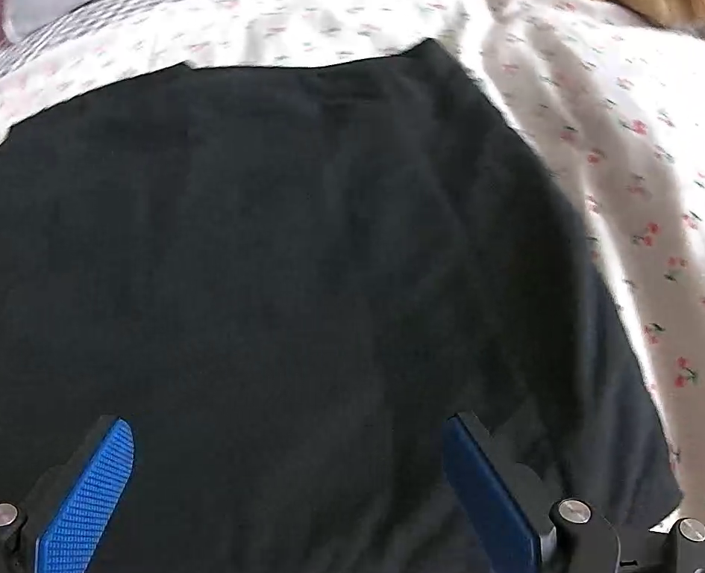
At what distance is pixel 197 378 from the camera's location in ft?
0.652

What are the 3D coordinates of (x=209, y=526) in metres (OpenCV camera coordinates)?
(-0.056, 0.100, 0.166)

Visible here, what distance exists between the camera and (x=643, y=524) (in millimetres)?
152

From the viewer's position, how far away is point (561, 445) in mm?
175

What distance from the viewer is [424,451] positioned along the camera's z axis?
0.599 ft

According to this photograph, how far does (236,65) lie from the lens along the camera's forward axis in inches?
13.62

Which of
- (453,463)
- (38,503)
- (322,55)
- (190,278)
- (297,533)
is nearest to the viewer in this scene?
(38,503)

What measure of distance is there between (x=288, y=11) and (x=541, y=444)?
429mm

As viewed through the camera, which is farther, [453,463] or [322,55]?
[322,55]

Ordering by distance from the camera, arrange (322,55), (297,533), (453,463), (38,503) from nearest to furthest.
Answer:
(38,503)
(453,463)
(297,533)
(322,55)

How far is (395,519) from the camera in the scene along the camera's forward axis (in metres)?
0.167

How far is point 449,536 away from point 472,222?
15.6 cm

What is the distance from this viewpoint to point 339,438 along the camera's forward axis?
18.4 cm

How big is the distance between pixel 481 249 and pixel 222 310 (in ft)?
0.441

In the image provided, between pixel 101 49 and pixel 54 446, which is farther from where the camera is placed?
pixel 101 49

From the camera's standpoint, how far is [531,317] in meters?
0.209

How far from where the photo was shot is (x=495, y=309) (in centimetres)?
21.4

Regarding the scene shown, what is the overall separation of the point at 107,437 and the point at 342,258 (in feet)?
0.524

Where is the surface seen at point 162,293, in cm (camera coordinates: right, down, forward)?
(-9.8, 0.4, 22.4)

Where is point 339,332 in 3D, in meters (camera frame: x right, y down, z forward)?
(-0.006, 0.021, 0.212)

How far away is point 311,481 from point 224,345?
76mm

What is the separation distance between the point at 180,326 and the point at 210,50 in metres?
0.290

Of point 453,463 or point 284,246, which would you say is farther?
point 284,246
